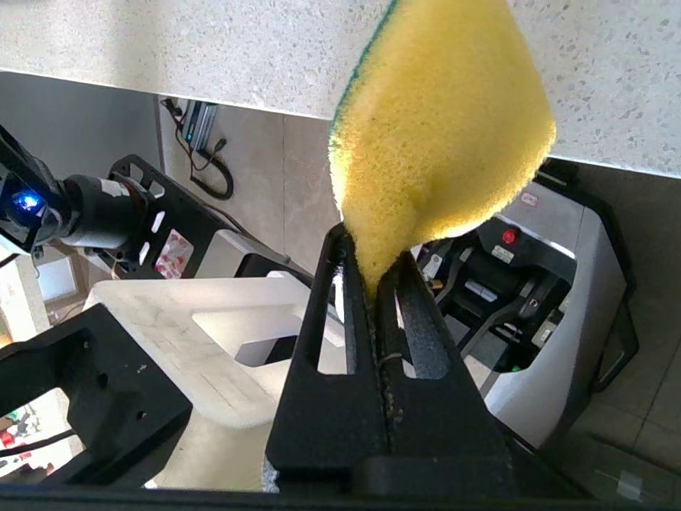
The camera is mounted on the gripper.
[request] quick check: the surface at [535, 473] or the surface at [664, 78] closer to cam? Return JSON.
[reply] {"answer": "surface at [664, 78]"}
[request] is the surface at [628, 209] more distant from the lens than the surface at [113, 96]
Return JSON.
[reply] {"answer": false}
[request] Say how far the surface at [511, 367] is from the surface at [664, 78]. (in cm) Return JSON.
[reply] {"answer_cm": 95}
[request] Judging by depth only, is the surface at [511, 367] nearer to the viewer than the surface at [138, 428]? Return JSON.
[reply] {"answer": false}
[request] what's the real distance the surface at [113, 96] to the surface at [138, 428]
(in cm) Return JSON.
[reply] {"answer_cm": 177}
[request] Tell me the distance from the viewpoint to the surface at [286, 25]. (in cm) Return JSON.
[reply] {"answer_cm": 36}
